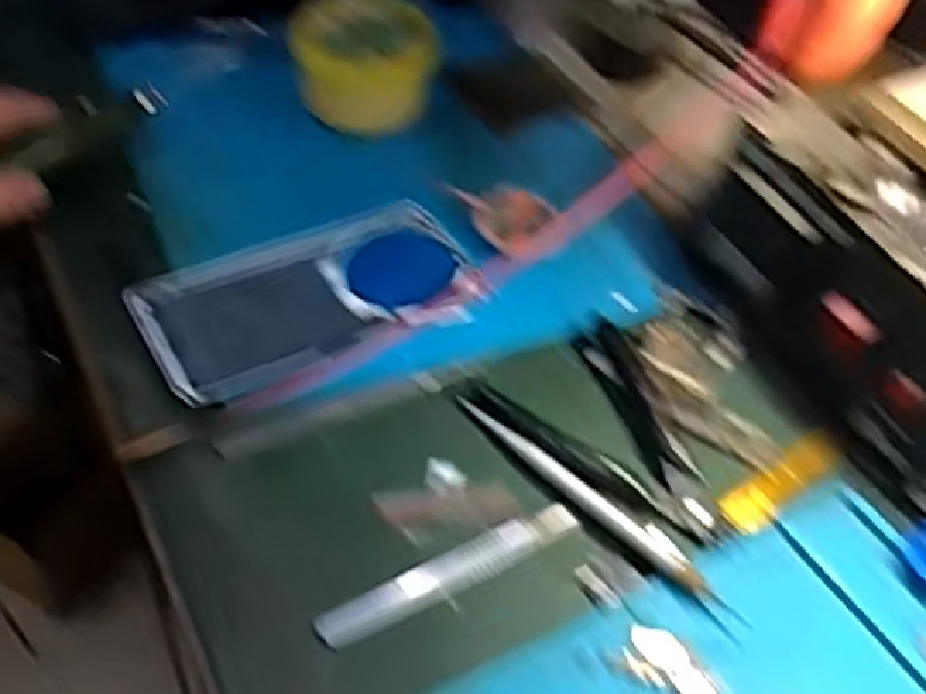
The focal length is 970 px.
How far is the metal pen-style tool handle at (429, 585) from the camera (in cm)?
38.4
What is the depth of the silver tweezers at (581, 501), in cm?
40.8
